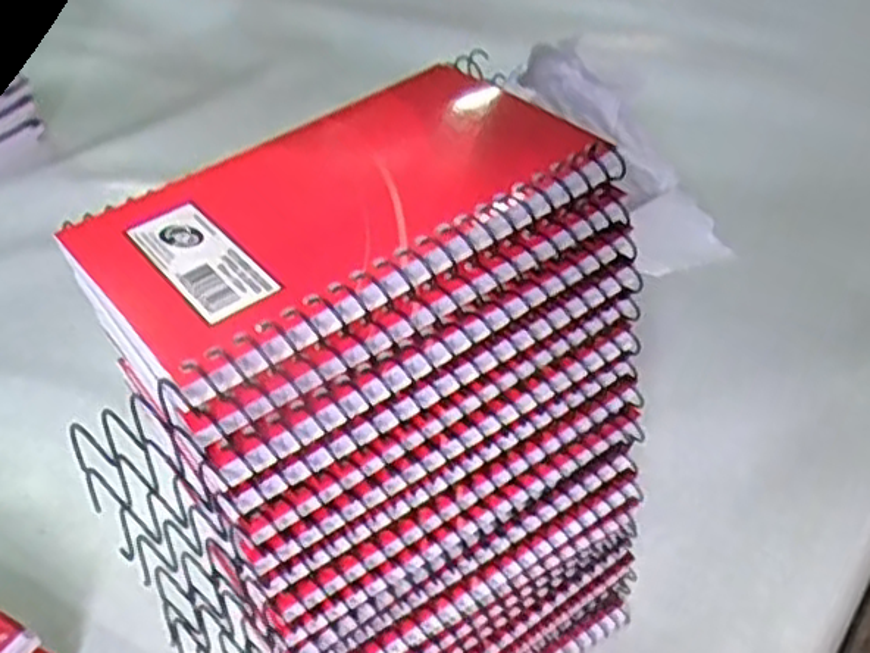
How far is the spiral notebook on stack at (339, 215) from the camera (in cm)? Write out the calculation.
Edges: (117, 344), (547, 111)
Actual size ≈ 13.1 cm
Size in the image = √((547 - 117)² + (344 - 111)²) = 489 px
Focal length ≈ 900 px
Depth = focal length · actual size / size in the image = 900 · 13.1 / 489 = 24.1 cm
